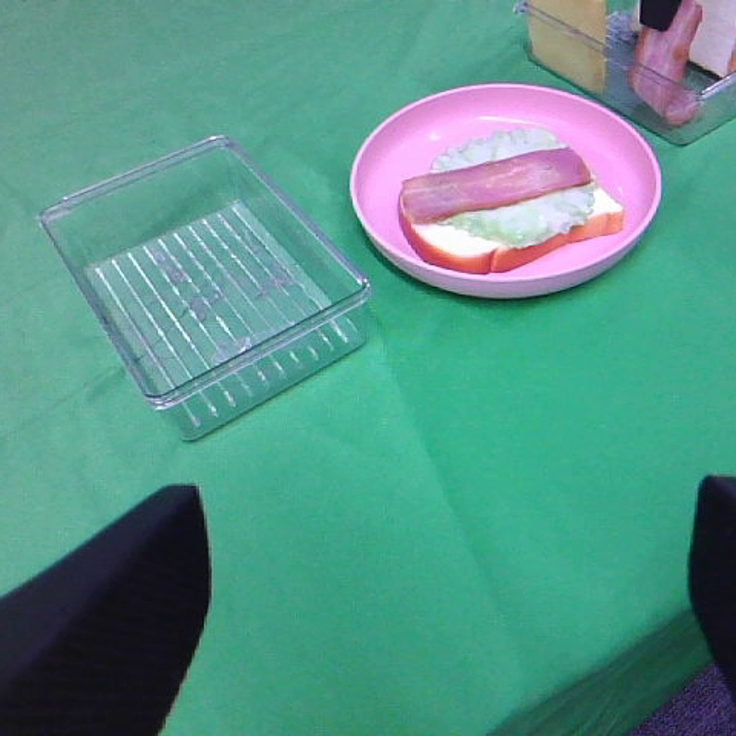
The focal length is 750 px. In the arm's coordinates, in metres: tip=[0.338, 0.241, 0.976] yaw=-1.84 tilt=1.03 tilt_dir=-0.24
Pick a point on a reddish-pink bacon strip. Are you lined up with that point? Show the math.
Reddish-pink bacon strip: at (440, 195)
Where the gripper would land, going straight down: below the image
Error right in the image ≈ -0.009 m
Error up in the image ≈ 0.339 m
Image right, in the arm's axes = (cos(yaw), sin(yaw)) = (cos(-1.84), sin(-1.84)) = (-0.266, -0.964)
Image up, in the arm's axes = (-sin(yaw), cos(yaw)) = (0.964, -0.266)
Move = error right · image right + error up · image up = -0.009 · (-0.266, -0.964) + 0.339 · (0.964, -0.266) = (0.329, -0.081) m
Goal = tip + move = (0.338, 0.241) + (0.329, -0.081) = (0.667, 0.160) m
Distance to move = √(0.329² + (-0.081)²) = 0.339 m
Lined up (within 0.02 m)? 0.339 ≥ 0.02, so no
